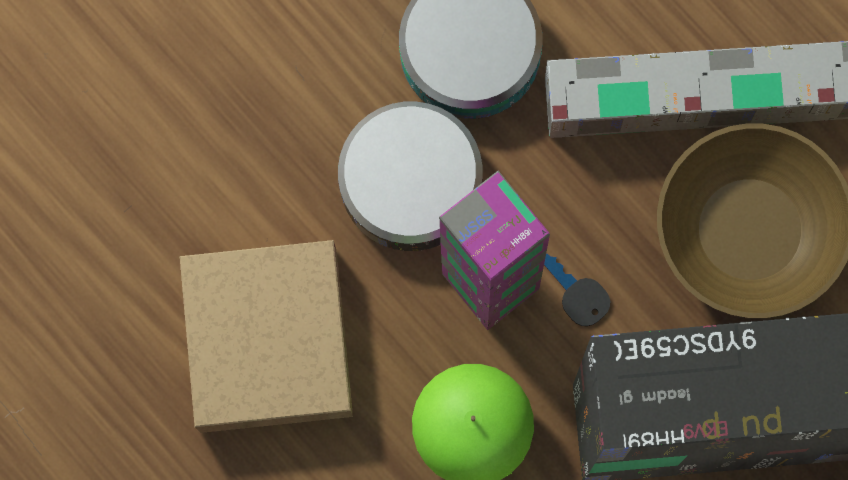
<question>How far is the point at [520, 257] from me, looking through this camera?</question>
<answer>Estimated at 4.2 feet.</answer>
<question>Quick one: depth of the bowl near [754, 220]?</question>
<answer>The depth is 4.8 feet.</answer>
<question>how far away is the key near [580, 295] from the camera in this shot</question>
<answer>The camera is 4.8 feet from the key near [580, 295].</answer>
<question>I want to know how far the point at [691, 207] is from the camera.</question>
<answer>Roughly 4.8 feet from the viewpoint.</answer>
